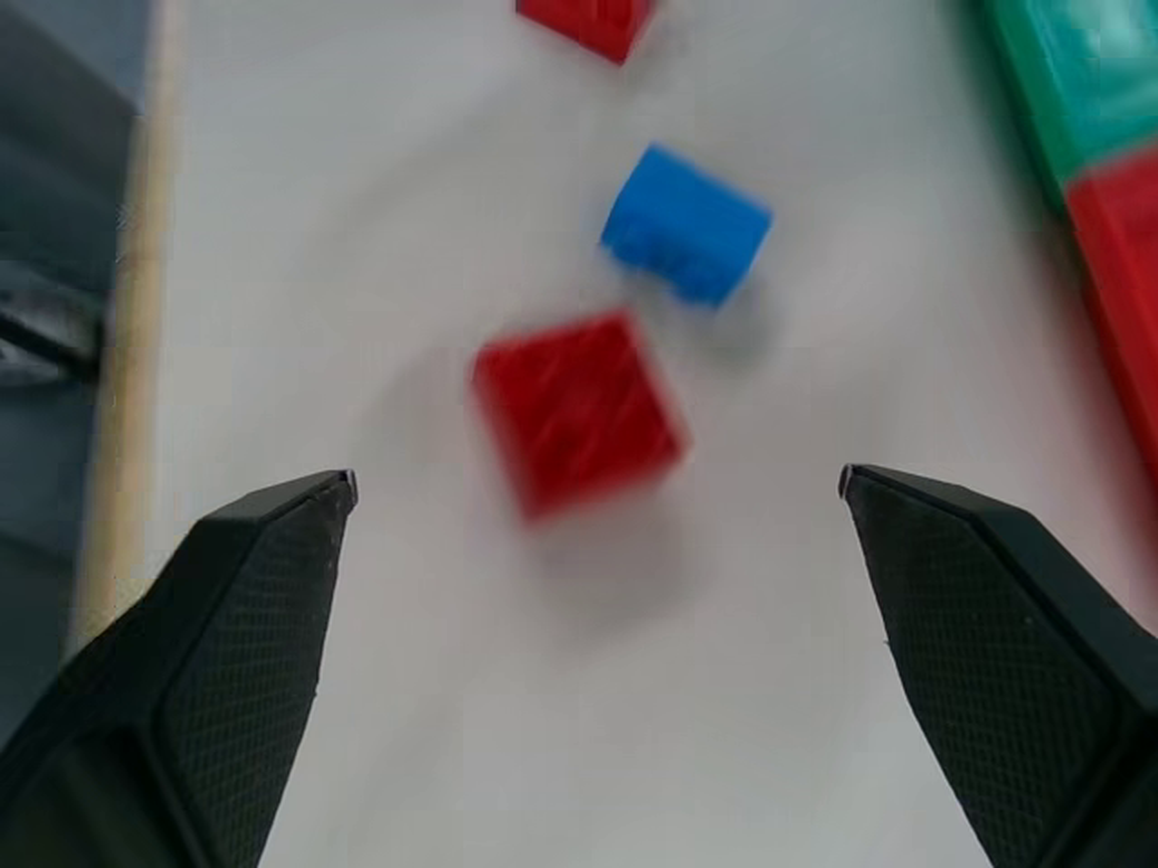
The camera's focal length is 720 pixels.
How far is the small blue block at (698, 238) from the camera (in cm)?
15.5
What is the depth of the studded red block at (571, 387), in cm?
13.7
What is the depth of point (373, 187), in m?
0.16
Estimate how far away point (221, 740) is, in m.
0.06
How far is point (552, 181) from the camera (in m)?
0.17
